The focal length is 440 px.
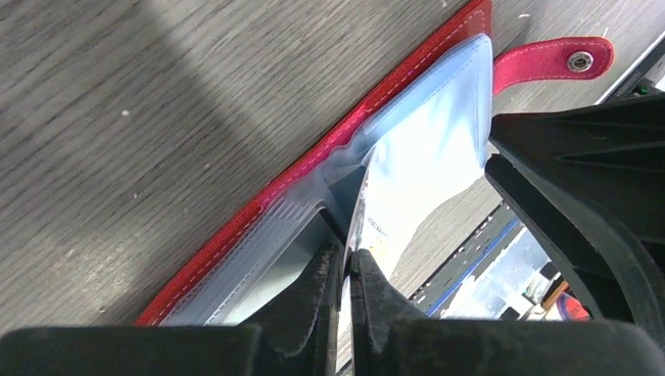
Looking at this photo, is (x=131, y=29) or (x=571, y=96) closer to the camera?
(x=131, y=29)

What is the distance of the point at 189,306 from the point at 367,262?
52mm

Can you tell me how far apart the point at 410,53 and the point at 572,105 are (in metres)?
0.222

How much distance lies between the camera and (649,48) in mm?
368

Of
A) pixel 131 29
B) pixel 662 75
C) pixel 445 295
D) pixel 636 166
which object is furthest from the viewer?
pixel 662 75

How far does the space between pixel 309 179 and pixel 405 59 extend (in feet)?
0.158

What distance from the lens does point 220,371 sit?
32 mm

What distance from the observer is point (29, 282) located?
0.094 metres

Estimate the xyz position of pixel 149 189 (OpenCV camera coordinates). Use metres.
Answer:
(-0.041, 0.000, 0.101)

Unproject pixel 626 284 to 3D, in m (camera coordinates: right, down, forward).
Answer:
(0.088, 0.029, 0.127)

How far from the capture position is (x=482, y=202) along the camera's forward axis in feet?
0.967

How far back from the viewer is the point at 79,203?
91 mm

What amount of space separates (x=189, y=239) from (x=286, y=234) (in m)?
0.027

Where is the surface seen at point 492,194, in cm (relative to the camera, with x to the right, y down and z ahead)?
(11.0, 0.5, 29.9)

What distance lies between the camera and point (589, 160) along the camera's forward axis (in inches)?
6.15

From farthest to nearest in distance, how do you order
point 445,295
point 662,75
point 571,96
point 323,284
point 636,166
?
point 662,75
point 445,295
point 571,96
point 636,166
point 323,284

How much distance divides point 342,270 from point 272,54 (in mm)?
65

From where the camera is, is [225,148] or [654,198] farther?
[654,198]

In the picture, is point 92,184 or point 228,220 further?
point 228,220

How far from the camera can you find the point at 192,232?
11.9 centimetres

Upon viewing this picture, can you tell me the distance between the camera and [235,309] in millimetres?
128

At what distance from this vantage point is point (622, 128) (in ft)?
0.533

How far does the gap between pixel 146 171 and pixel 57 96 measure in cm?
2.5
